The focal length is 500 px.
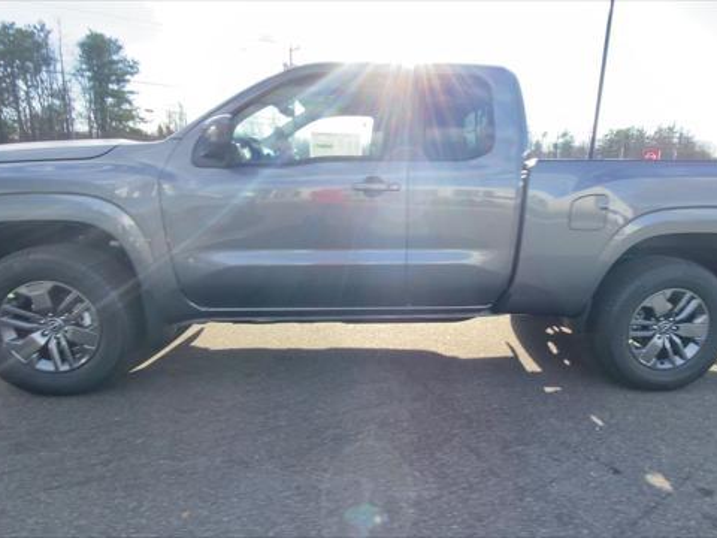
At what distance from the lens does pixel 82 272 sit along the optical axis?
3.14m

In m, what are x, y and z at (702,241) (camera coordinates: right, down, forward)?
(2.30, -0.19, 3.21)

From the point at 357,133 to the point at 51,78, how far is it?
48.0m

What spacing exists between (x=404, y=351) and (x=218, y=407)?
4.97 feet

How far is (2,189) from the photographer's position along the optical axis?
307 centimetres

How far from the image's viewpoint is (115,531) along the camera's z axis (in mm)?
2104

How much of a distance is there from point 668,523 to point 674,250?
1973 millimetres

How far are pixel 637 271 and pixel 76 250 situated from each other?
11.8 feet

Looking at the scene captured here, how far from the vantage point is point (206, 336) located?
442cm

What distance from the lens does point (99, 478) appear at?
245cm

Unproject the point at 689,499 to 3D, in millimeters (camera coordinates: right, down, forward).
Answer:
(1514, 1056, 2203)

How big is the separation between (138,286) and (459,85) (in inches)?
95.1

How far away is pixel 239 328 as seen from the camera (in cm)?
465

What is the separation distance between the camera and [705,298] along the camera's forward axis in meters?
3.16

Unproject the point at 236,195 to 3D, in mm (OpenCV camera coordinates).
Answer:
(-729, -446, 3074)

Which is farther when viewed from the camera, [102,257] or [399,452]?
[102,257]

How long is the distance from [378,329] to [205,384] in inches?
65.4

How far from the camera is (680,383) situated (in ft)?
10.7

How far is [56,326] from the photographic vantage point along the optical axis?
10.7 ft

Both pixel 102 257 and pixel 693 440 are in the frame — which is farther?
pixel 102 257

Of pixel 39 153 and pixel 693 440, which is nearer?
pixel 693 440
